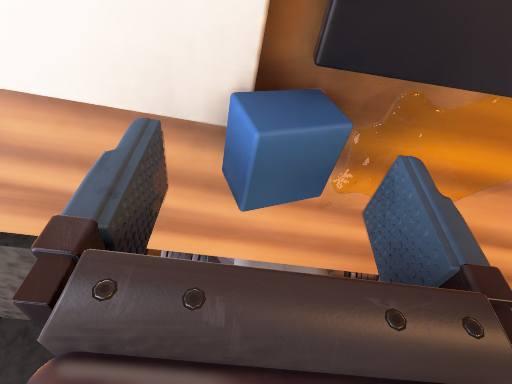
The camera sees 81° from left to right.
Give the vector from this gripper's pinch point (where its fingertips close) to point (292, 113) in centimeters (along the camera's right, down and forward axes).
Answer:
(0.6, -2.3, -1.2)

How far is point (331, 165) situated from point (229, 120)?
50 mm

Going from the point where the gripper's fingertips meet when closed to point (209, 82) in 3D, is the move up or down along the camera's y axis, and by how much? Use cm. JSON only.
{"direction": "up", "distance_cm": 3.7}

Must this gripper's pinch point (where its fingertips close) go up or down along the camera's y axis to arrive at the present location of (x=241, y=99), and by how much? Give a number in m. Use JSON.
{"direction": "up", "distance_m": 0.028}

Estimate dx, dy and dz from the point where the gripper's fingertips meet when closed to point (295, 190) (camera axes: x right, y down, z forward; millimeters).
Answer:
(10, 8, 9)

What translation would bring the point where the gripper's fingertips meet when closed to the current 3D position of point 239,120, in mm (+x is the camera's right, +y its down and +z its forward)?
(-15, -20, -13)

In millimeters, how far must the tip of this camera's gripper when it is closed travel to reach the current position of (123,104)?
75

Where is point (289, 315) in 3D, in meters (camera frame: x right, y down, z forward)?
(0.007, 0.025, 0.061)

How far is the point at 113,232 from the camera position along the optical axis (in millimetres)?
82

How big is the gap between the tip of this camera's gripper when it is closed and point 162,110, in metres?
0.058

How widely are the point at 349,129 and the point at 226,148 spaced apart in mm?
55

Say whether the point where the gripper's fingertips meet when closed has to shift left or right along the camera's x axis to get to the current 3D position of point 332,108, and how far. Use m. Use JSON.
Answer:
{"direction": "right", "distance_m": 0.025}

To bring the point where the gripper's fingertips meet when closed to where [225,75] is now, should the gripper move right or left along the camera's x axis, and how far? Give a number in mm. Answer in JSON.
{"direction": "left", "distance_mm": 21}

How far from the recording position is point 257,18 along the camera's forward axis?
107 millimetres

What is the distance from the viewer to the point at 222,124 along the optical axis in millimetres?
140

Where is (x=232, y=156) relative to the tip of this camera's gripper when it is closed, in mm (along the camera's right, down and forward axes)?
(-19, -7, 2)

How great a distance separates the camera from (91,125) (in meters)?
0.160

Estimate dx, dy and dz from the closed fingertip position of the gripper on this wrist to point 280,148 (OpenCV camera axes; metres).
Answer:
(0.001, -0.008, -0.016)

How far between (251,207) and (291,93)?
0.176ft

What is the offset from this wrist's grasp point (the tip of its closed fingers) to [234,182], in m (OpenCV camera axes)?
(-0.018, 0.004, 0.006)
